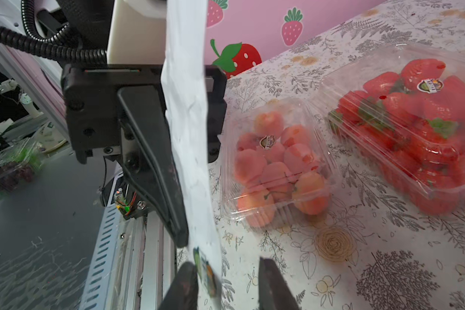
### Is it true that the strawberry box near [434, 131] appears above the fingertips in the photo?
Yes.

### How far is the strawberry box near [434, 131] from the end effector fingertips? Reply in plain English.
Looks like 0.260 m.

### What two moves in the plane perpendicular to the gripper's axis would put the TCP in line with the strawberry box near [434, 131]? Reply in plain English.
It's 0.203 m right and 0.020 m down in the gripper's frame.

